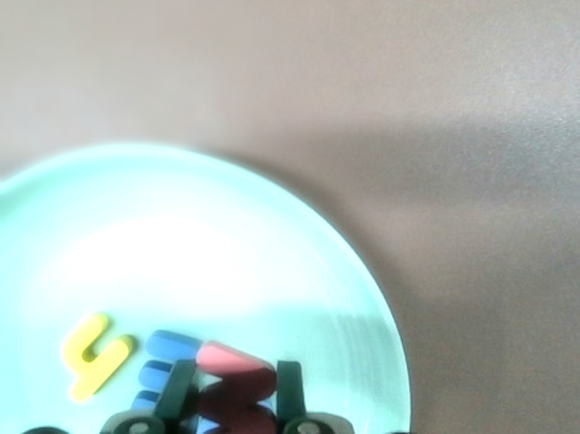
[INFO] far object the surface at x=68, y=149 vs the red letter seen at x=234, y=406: The surface at x=68, y=149.
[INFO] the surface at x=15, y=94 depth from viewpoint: 20.4 centimetres.
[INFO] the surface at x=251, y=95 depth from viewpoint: 20.5 centimetres.
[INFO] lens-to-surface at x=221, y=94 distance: 20.5 centimetres.
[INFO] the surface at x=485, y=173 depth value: 21.0 centimetres.
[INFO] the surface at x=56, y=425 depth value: 21.7 centimetres.
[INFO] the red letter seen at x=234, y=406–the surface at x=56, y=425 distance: 11.7 centimetres.
